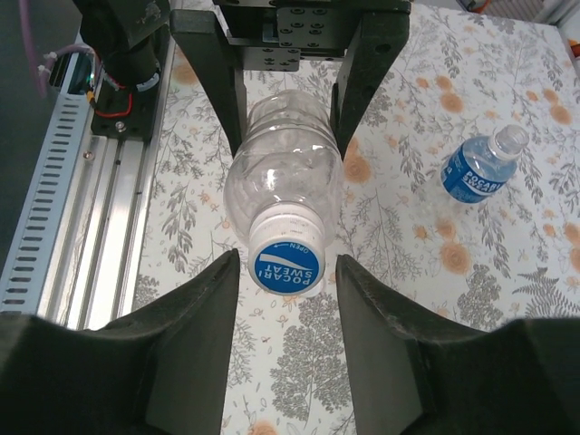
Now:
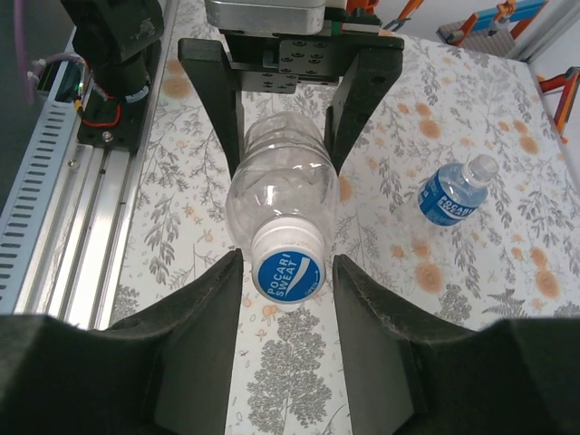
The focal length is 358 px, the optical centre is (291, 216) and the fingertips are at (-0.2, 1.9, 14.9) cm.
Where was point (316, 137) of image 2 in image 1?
[321, 116]
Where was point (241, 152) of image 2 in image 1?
[243, 135]
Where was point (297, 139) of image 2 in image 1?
[299, 119]
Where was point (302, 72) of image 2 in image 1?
[303, 45]
